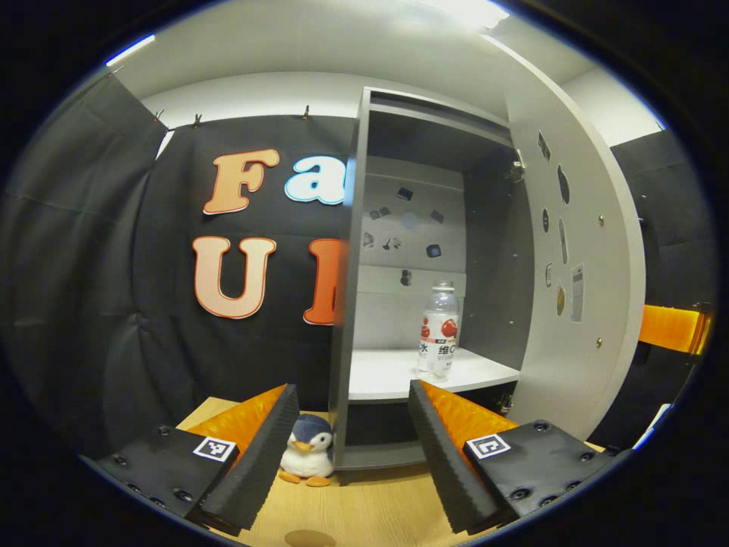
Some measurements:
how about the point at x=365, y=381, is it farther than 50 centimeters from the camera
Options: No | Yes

No

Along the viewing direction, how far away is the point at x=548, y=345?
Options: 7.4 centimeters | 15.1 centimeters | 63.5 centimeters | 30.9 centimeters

30.9 centimeters

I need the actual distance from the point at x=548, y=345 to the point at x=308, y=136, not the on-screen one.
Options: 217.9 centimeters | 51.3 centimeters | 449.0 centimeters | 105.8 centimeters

105.8 centimeters

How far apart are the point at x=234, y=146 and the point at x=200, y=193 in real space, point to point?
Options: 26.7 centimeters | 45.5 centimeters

26.7 centimeters

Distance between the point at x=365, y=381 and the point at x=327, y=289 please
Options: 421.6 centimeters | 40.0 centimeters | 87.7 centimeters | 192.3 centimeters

40.0 centimeters

